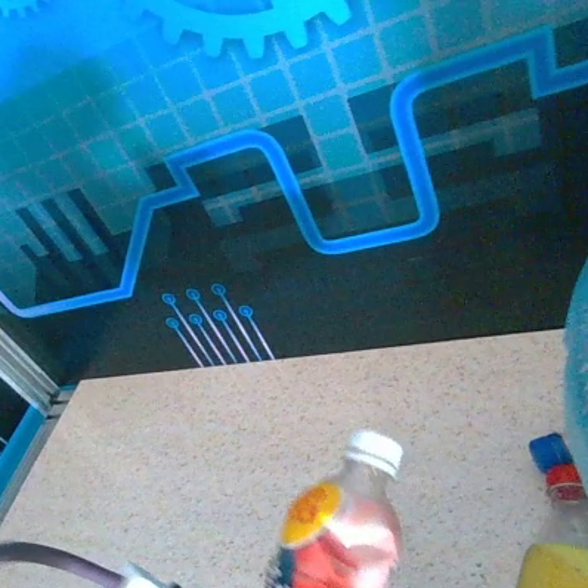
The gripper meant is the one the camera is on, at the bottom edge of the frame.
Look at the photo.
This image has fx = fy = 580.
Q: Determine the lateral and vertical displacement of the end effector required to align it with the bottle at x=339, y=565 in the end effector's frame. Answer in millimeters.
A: Right 48 mm / down 129 mm
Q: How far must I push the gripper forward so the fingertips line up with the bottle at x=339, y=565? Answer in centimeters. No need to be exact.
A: 13 cm
